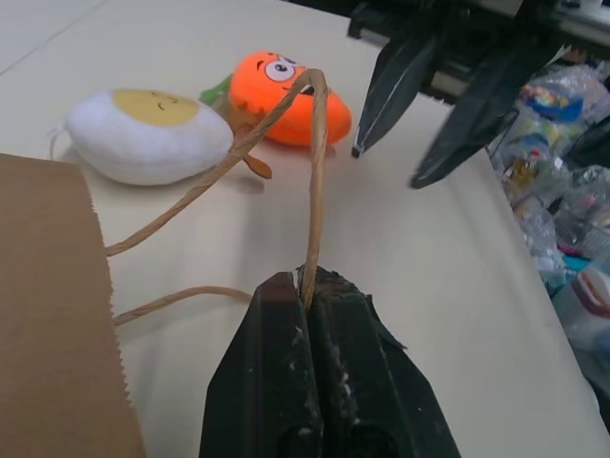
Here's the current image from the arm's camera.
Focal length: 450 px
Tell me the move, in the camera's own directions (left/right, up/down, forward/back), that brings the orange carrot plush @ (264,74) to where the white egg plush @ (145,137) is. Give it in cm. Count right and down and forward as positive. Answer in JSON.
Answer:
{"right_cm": -6.2, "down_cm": 6.0, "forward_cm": -6.9}
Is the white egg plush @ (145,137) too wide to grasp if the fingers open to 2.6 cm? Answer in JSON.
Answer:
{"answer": true}
